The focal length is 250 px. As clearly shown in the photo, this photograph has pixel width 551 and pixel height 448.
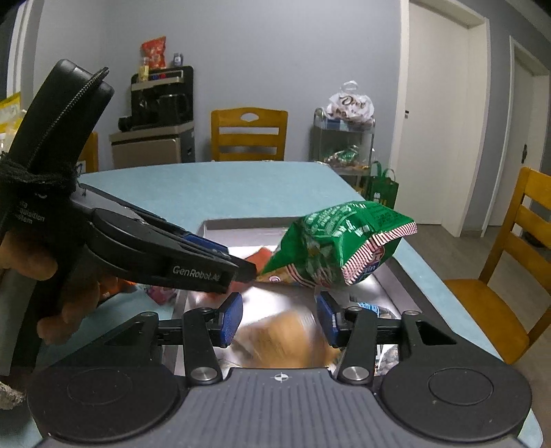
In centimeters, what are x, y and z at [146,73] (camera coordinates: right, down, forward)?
(-80.8, -94.7, 114.4)

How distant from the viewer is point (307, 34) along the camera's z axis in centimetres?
122.5

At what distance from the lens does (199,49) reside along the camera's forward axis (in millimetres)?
1224

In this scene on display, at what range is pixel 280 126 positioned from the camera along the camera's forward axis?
1344mm

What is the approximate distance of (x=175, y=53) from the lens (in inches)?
47.81

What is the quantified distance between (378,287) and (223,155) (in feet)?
4.418

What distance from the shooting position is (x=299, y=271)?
0.723 feet

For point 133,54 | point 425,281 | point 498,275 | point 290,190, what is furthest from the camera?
point 498,275

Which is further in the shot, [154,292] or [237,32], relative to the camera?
[237,32]

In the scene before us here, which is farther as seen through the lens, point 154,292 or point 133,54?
point 133,54

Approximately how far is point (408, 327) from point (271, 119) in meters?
1.431

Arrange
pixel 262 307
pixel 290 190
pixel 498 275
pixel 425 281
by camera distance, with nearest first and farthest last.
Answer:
pixel 262 307, pixel 425 281, pixel 290 190, pixel 498 275

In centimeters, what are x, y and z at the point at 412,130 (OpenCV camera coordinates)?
(97.5, -77.4, 163.9)

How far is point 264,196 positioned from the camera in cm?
48.1

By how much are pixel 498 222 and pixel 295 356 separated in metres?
3.320

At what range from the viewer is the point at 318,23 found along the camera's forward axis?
118.6 centimetres

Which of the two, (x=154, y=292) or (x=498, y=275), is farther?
(x=498, y=275)

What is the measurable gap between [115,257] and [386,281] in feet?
0.795

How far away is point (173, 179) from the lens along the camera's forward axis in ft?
1.865

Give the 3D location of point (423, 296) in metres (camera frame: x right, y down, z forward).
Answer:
(0.121, 0.054, 0.192)

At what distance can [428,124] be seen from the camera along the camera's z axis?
163.4cm

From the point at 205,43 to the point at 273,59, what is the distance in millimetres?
443

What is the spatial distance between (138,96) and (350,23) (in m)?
1.417
